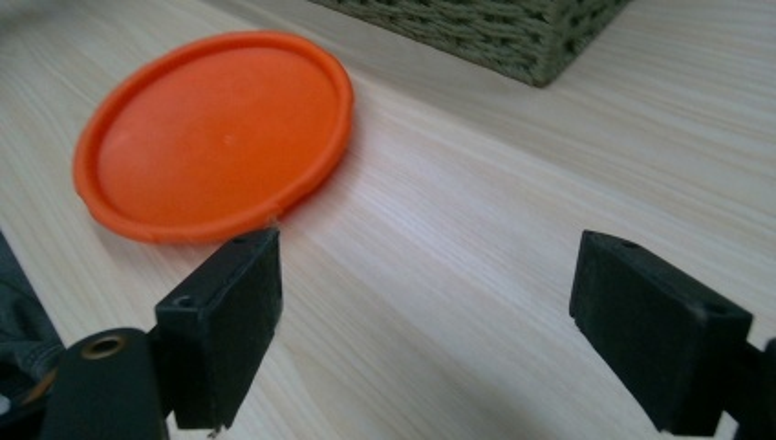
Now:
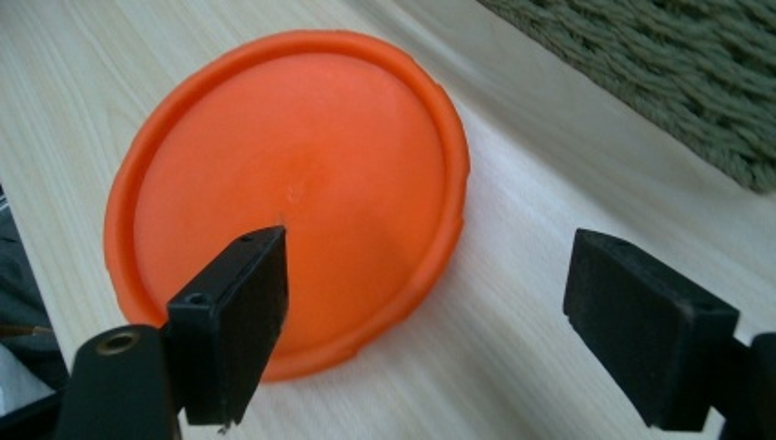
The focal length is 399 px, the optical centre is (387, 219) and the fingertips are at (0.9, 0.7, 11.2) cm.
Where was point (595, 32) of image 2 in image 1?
[424, 10]
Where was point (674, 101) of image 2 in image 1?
[477, 41]
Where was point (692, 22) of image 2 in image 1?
out of view
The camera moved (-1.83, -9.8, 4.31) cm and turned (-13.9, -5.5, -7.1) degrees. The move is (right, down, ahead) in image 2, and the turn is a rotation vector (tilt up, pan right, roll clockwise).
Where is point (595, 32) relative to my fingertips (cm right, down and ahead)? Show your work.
In image 1: (424, 10)
Lens distortion: small
Corrected for the turn = (424, 10) rotated by (13.9, 5.5, 7.1) degrees = (512, -130)
Shift in y = -130 - 32 = -162 px
Pixels from centre = -130 - 219 = -349 px
Depth = (focal length × move down - pixels from centre × move ahead) / shift = (399 × (-9.8) - (-349) × 4.31) / (-162) = (-3910.2 - (-1504.19)) / (-162) = -2406.01 / (-162) = 14.9 cm
Right of the camera ≈ 7.9 cm
Down from the camera ≈ -7.1 cm
Offset = (right, down, depth) - fingertips = (7.9, -7.1, 14.9) - (0.9, 0.7, 11.2) = (7.0, -7.8, 3.7) cm
Is that point where the fingertips would close? no
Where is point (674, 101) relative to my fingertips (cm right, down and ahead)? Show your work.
In image 1: (477, 41)
Lens distortion: small
Corrected for the turn = (477, 41) rotated by (13.9, 5.5, 7.1) degrees = (569, -82)
Shift in y = -82 - 101 = -183 px
Pixels from centre = -82 - 219 = -301 px
Depth = (focal length × move down - pixels from centre × move ahead) / shift = (399 × (-9.8) - (-301) × 4.31) / (-183) = (-3910.2 - (-1297.31)) / (-183) = -2612.89 / (-183) = 14.3 cm
Right of the camera = (x - centre x) × depth / focal length = (674 - 387) × 14.3 / 399 = 10.3 cm
Down from the camera = (y - centre y) × depth / focal length = (101 - 219) × 14.3 / 399 = -4.2 cm
Offset = (right, down, depth) - fingertips = (10.3, -4.2, 14.3) - (0.9, 0.7, 11.2) = (9.4, -4.9, 3.1) cm
Is that point where the fingertips would close? no
